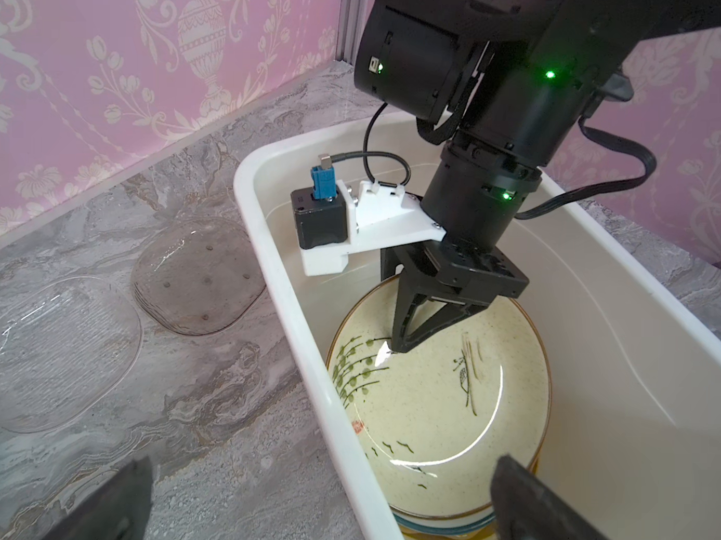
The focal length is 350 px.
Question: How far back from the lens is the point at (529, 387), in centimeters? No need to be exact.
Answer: 29cm from the camera.

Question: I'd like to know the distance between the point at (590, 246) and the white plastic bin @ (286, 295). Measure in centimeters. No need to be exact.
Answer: My estimate is 22cm.

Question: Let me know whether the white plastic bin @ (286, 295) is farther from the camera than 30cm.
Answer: No.

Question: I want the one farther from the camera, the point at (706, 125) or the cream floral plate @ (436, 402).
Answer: Farther: the point at (706, 125)

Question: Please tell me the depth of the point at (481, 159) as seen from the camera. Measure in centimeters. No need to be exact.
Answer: The point at (481, 159) sits about 21cm away.

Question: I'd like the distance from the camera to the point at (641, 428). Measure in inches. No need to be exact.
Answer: It's about 10in away.

